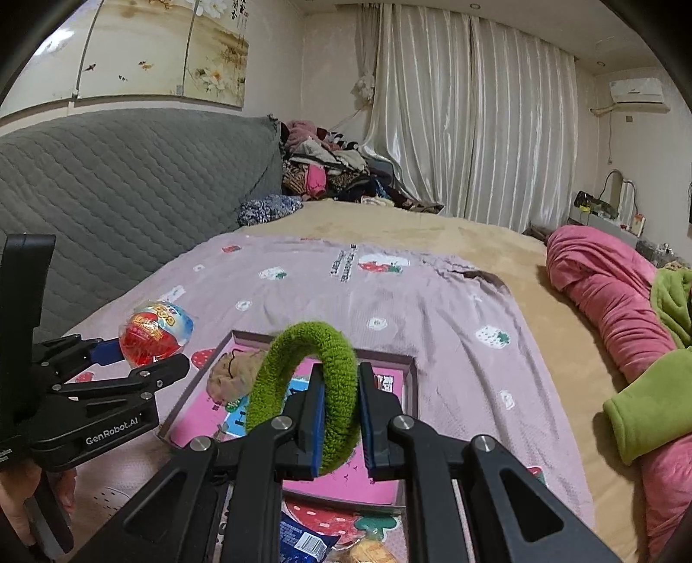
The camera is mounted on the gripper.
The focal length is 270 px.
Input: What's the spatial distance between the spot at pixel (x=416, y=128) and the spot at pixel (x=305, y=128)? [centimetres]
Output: 104 cm.
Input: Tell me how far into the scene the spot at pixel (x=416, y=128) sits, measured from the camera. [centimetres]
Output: 197 cm.
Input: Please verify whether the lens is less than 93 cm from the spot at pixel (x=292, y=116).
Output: No.
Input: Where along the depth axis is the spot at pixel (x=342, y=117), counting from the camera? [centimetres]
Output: 211 cm.
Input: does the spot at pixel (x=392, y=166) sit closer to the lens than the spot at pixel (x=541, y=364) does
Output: No.
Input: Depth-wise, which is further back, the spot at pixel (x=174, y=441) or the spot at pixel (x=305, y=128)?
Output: The spot at pixel (x=305, y=128).
